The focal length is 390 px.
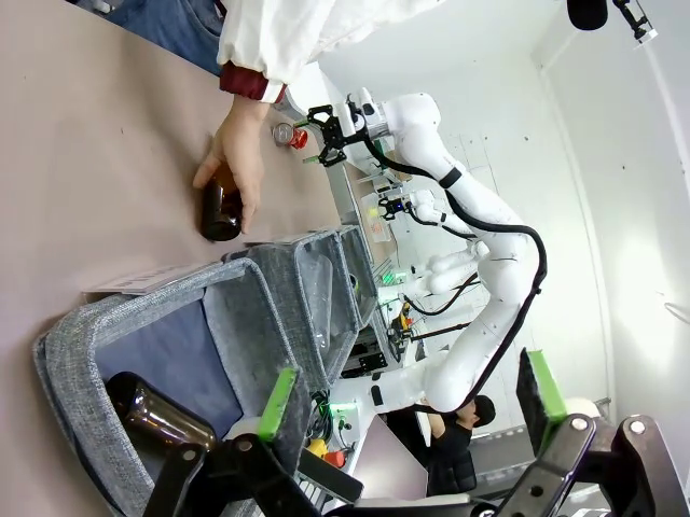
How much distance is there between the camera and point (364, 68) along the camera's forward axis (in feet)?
10.129

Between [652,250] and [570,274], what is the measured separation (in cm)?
117.1

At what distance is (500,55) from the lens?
9.965ft

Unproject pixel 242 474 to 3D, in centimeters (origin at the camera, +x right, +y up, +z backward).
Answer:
(-2.7, -5.4, -8.8)

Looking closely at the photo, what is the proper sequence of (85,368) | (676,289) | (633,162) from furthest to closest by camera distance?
(633,162) > (676,289) > (85,368)

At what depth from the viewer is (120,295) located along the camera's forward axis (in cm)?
29.6

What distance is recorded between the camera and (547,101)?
3106 mm

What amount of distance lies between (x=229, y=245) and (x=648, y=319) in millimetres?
3170

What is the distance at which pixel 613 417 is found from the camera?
3.317m

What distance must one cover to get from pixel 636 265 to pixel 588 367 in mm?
1435

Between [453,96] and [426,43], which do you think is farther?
[453,96]

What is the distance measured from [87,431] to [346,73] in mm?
3452

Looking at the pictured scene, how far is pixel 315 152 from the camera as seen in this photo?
1184mm

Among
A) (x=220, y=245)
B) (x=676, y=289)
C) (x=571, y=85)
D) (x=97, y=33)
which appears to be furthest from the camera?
(x=571, y=85)

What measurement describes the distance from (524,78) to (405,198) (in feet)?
6.989

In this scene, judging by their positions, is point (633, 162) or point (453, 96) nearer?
point (633, 162)

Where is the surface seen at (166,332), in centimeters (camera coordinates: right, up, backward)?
(-19.3, -7.3, -38.7)

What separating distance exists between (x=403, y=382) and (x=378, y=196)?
61.27 inches

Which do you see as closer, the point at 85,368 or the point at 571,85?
the point at 85,368

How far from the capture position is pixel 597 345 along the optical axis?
3341 mm

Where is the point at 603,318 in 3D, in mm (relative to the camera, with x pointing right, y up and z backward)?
(2563, -536, -3269)

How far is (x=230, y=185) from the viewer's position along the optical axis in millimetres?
526

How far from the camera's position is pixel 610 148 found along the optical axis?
7.818ft
